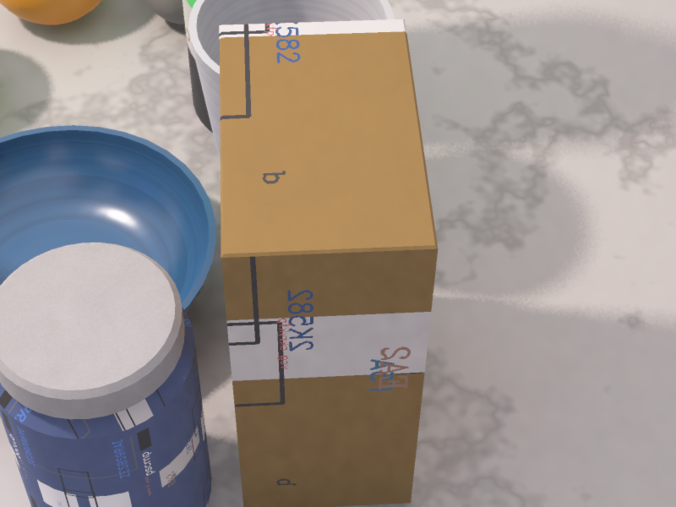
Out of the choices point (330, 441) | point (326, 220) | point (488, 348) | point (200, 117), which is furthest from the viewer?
point (200, 117)

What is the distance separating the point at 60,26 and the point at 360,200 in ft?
1.092

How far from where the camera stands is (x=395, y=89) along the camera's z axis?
42.8 cm

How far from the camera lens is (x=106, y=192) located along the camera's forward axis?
0.589m

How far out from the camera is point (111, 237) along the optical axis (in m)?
0.581

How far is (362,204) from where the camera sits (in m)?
0.396

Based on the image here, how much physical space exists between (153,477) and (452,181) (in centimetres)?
23.2

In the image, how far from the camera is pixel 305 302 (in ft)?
1.320

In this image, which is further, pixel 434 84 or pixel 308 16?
pixel 434 84

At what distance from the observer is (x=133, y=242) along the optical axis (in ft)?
1.902

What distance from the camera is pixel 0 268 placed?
0.570 meters

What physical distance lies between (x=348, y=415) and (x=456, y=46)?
0.277m

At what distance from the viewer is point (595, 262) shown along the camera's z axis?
58.1cm

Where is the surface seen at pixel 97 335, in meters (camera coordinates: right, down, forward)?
(-0.075, 0.026, 0.411)

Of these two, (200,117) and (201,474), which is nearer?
(201,474)

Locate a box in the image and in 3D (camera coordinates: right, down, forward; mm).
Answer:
[324,259], at (-4, 2, 387)

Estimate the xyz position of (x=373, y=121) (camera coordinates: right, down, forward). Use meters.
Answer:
(0.011, -0.042, 0.419)

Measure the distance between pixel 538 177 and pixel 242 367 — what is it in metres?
0.235
